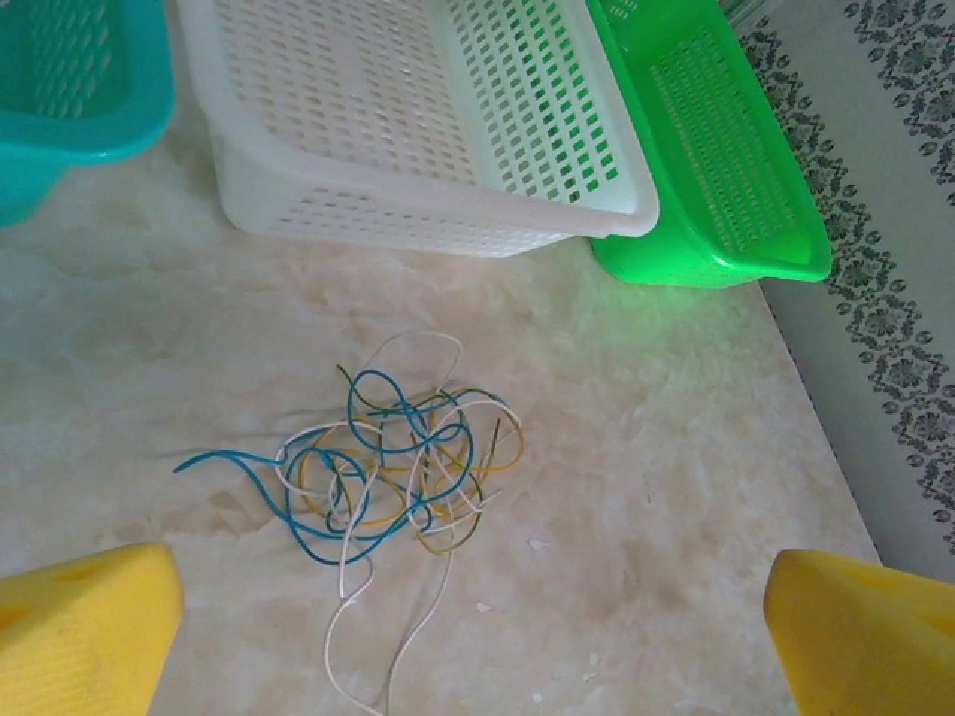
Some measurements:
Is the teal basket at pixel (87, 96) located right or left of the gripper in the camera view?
left
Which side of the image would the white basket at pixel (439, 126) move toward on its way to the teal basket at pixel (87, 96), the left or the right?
left
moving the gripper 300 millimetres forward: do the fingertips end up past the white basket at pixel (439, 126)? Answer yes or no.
no
